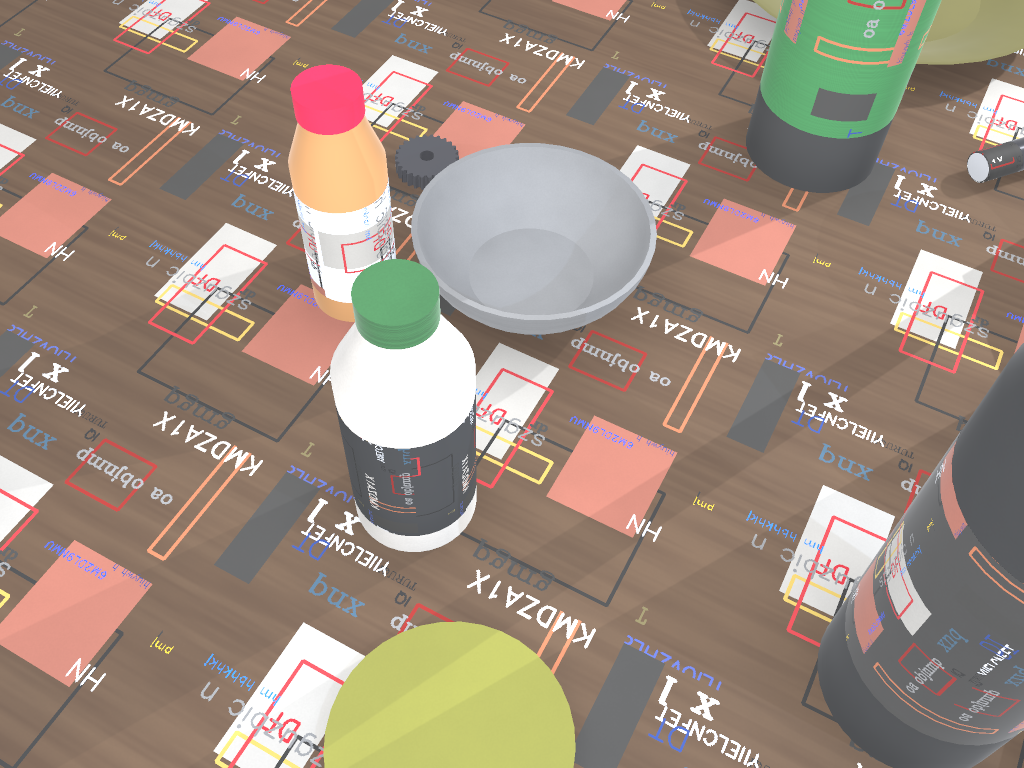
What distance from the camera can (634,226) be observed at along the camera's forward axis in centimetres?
53.2

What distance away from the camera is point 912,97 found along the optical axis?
64.1cm

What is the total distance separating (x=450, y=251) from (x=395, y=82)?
158 millimetres

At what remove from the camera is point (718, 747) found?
0.404 meters

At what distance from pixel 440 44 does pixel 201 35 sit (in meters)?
0.153

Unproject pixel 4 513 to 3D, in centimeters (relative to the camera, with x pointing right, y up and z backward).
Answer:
(-22.4, -5.7, -45.7)

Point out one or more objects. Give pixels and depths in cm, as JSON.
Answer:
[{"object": "gear", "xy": [423, 159], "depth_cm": 59.3}, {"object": "bowl", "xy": [534, 237], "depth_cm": 55.7}]

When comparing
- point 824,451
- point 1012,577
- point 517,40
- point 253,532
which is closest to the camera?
point 1012,577

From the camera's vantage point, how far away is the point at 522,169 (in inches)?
21.85

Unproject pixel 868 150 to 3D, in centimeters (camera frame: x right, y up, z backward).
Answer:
(19.7, 12.9, -57.1)

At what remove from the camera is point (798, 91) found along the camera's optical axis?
1.787ft

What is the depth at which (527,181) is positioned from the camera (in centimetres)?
55.8

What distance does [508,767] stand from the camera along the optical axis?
15.50 inches

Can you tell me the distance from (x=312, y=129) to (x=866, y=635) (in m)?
0.296

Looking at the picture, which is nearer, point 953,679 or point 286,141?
point 953,679

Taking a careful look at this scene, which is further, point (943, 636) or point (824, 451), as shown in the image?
point (824, 451)

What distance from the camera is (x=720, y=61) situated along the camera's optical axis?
657 mm

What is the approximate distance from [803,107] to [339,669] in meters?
0.370
